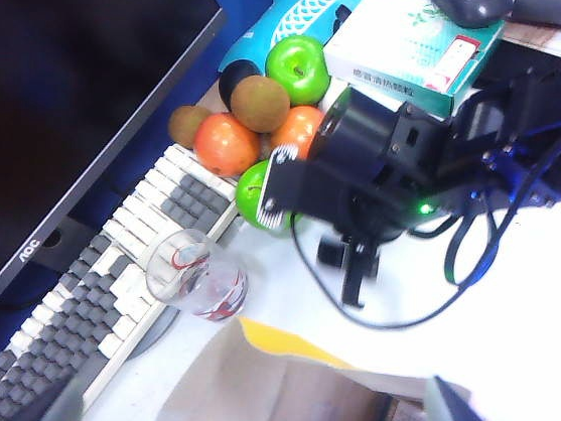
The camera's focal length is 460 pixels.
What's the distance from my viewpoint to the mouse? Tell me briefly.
Maybe 43.2cm.

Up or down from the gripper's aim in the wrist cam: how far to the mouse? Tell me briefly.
Approximately 3.3cm up.

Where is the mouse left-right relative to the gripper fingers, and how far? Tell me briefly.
Maybe 17.4cm to the right.

